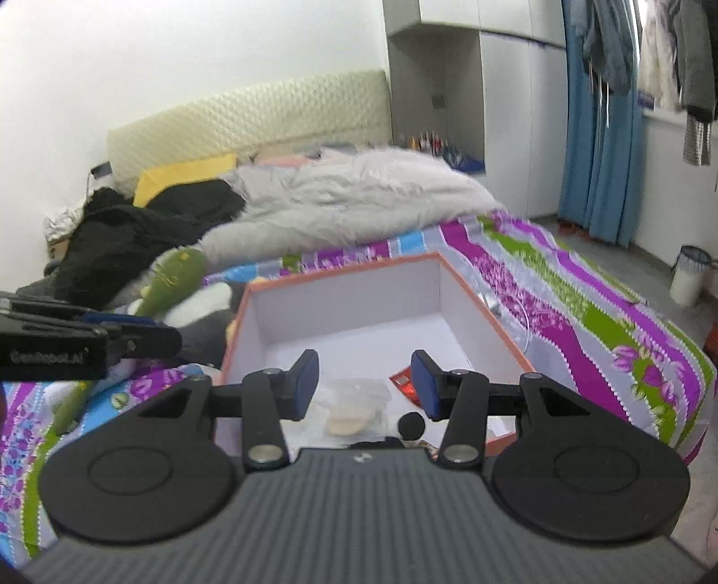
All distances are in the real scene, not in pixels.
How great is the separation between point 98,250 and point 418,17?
5.591 feet

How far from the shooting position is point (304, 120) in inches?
71.84

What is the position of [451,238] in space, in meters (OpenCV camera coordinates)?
(0.215, -0.098, 0.803)

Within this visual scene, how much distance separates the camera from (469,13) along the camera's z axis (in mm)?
1319

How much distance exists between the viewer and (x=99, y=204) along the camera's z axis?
149.5 cm

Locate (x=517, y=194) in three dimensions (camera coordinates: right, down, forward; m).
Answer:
(0.999, -0.545, 1.978)

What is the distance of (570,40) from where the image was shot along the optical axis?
1.454 m

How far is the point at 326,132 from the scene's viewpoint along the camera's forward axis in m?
1.884

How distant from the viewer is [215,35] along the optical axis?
149.9 centimetres

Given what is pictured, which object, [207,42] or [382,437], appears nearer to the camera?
[382,437]

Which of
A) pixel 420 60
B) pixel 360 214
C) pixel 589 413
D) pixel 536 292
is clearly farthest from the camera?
pixel 420 60

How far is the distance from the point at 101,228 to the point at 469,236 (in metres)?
0.958

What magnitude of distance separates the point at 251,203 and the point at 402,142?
1.326m

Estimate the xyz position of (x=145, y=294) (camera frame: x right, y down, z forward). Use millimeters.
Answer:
(-400, 29, 516)

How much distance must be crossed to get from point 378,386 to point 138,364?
45.6 cm

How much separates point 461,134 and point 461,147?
0.295 ft

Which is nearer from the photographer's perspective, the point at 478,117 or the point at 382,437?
the point at 382,437

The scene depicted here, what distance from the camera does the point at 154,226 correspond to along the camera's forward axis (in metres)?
0.736

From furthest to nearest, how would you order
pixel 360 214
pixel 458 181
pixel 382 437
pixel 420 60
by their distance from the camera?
pixel 420 60
pixel 458 181
pixel 360 214
pixel 382 437

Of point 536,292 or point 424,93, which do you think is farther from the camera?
point 424,93

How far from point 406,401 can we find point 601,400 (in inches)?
10.70

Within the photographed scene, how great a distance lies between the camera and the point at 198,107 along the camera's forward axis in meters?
1.626

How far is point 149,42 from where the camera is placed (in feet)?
4.511
